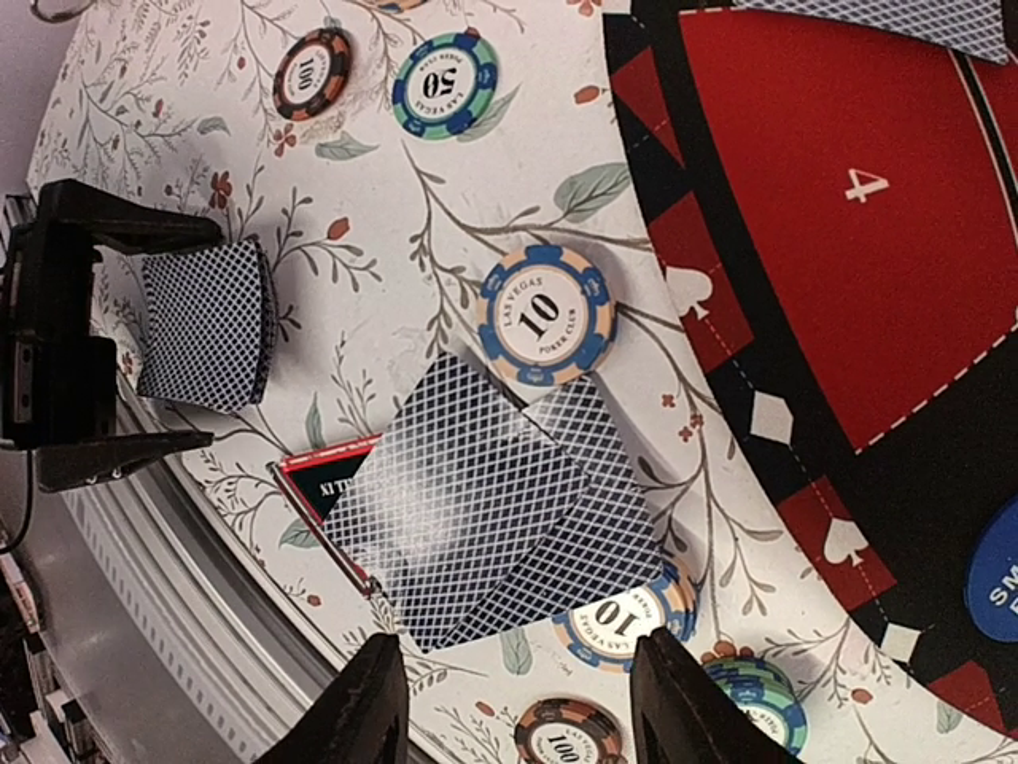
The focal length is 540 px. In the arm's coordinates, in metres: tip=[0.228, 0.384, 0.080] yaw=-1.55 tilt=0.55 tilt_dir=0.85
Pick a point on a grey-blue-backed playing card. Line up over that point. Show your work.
Grey-blue-backed playing card: at (465, 484)
Where the gripper would land: (595, 559)
Gap right in the picture: about -0.045 m
Gap up in the picture: about 0.014 m
Picture right, in the arm's axes = (cos(yaw), sin(yaw)) = (cos(-1.55), sin(-1.55)) = (0.021, -1.000)
Picture up, in the arm's axes = (-sin(yaw), cos(yaw)) = (1.000, 0.021)
Move = gap right * picture right + gap up * picture up = -0.045 * (0.021, -1.000) + 0.014 * (1.000, 0.021) = (0.013, 0.045) m
Goal = tip + move = (0.228, 0.384) + (0.013, 0.045) = (0.241, 0.429) m
Distance to move = sqrt(0.013^2 + 0.045^2) = 0.047 m
Lined up already (within 0.02 m)? 0.047 >= 0.02, so no
